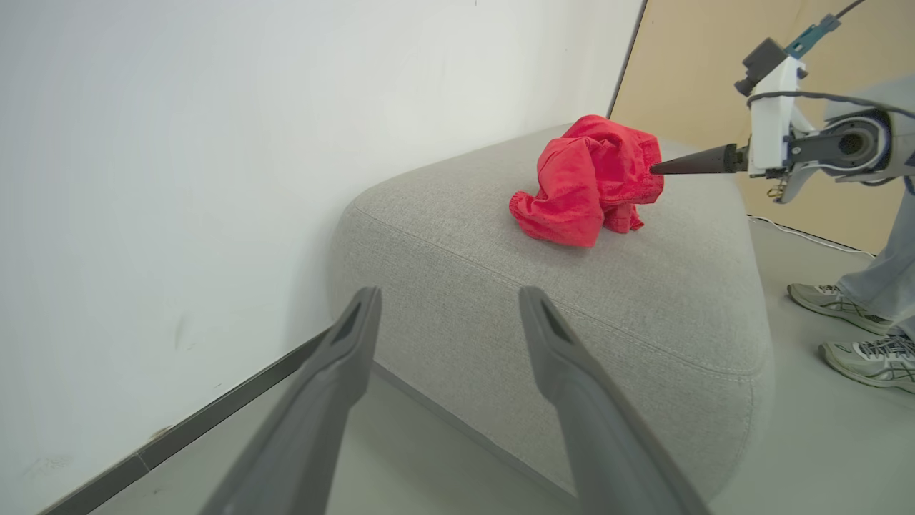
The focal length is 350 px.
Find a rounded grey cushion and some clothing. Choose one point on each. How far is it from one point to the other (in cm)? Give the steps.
Rounded grey cushion: at (655, 294), depth ≈ 32.8 cm
Clothing: at (595, 179), depth ≈ 33.8 cm
Gap across the image ≈ 12.2 cm
Depth gap = 33.8 - 32.8 = 1.0 cm
Straight-line distance = sqrt(gap across the image^2 + depth gap^2) = sqrt(12.2^2 + 1.0^2) = 12.2 cm
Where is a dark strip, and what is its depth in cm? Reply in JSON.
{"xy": [637, 27], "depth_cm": 135.5}
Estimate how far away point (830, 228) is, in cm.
138.0
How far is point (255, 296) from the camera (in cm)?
47.1
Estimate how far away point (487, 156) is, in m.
0.609
